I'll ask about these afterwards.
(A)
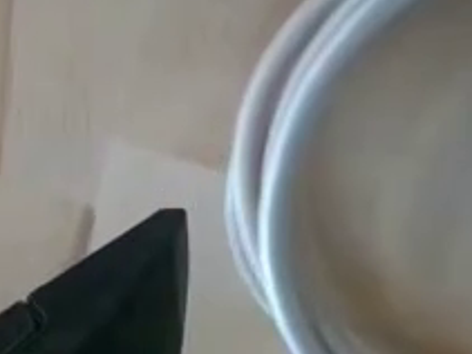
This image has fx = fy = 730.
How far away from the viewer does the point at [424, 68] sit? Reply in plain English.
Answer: The camera is 16.6 cm from the point at [424, 68].
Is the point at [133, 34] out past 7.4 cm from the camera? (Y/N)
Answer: Y
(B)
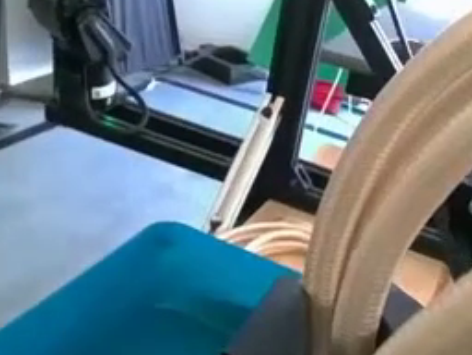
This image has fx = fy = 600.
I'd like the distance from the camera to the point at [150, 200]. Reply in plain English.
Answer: The camera is 231.3 cm from the point at [150, 200].
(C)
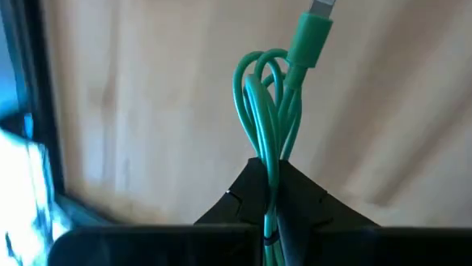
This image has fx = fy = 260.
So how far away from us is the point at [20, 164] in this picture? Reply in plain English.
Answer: About 41.5 cm.
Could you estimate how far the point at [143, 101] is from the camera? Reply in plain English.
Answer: Estimated at 29.3 cm.
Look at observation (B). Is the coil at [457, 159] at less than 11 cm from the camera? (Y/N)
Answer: Y
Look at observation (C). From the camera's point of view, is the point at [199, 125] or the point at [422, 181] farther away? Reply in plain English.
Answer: The point at [199, 125] is further away.
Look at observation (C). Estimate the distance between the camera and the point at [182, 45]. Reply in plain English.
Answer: It's about 24.5 cm away.
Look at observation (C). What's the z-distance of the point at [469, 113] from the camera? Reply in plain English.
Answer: Maybe 18.5 cm.
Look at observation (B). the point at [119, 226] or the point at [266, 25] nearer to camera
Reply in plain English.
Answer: The point at [119, 226] is closer.
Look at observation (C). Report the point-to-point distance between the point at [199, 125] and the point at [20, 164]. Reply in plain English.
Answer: Close to 32.9 cm.
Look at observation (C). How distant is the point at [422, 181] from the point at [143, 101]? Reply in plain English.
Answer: About 28.5 cm, straight-line.
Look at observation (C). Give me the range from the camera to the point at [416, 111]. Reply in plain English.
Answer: Somewhere near 19.8 cm.
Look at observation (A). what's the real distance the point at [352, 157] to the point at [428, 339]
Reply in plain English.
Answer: 5.4 cm or so.
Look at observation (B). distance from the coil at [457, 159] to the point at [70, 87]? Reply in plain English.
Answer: About 66.8 cm.
